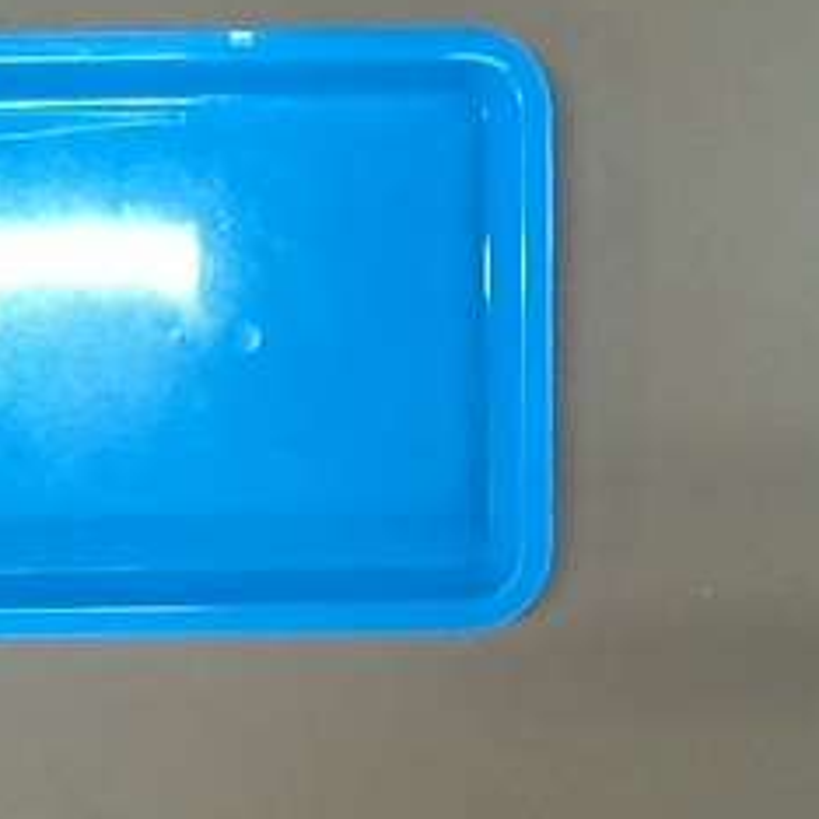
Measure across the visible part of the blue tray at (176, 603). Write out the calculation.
Physical size ≈ 26.0 cm
Edges: (170, 33), (175, 632)
Size in the image = √((175 − 170)² + (632 − 33)²) = 599 px
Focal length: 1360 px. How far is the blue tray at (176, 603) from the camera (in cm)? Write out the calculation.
Distance = focal length × physical size / size in the image = 1360 × 26.0 / 599 = 59.0 cm
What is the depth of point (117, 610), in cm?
60.4
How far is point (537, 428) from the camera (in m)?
0.60
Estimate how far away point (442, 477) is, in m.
0.63
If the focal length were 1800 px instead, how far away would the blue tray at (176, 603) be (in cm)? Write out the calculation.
Distance = focal length × physical size / size in the image = 1800 × 26.0 / 599 = 78.1 cm
